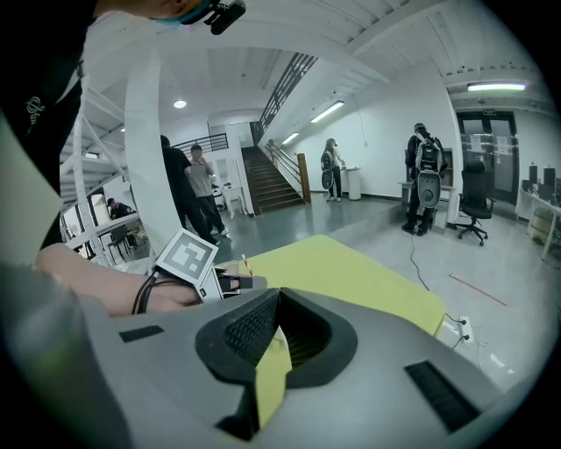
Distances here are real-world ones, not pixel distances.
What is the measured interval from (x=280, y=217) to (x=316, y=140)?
322.3 centimetres

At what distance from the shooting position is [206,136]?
5423mm

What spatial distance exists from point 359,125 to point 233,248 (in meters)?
3.75

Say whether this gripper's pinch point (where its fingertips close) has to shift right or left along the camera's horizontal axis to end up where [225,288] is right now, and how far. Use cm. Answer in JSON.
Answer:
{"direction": "left", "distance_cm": 7.7}

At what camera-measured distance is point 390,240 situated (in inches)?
63.48

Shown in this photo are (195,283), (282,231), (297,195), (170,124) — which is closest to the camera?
(195,283)

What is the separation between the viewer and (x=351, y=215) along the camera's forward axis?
2.07 m

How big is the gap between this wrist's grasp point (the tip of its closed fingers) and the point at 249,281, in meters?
0.13

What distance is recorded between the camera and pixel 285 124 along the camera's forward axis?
362.7cm

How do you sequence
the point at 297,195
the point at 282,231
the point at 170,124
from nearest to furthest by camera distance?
the point at 282,231 → the point at 297,195 → the point at 170,124

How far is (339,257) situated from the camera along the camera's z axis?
0.51 meters

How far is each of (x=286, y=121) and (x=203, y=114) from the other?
5029 millimetres

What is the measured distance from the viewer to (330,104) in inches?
106.79

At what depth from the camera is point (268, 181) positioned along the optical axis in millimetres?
4123

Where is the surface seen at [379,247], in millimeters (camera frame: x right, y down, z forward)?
(1385, 350, 1570)

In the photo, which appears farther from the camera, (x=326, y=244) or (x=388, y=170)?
(x=388, y=170)

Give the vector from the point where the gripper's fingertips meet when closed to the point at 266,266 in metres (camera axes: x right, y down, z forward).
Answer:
(-0.047, 0.138, 0.457)

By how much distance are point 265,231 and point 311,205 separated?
1513 mm

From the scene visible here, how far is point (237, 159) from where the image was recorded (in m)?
2.91

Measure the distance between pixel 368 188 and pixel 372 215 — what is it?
54.96 inches

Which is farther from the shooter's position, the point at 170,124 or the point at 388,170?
the point at 170,124

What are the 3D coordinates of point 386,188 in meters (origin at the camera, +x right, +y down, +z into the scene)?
(2.372, -0.766, 2.427)

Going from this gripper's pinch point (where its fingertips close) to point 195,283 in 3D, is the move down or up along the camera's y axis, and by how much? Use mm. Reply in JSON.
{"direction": "down", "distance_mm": 27}

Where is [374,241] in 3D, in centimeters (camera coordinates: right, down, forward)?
(143.1, 28.6, 172.8)

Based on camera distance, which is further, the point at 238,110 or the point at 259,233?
the point at 238,110

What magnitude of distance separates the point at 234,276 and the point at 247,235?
199.6 cm

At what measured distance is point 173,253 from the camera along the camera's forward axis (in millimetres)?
149
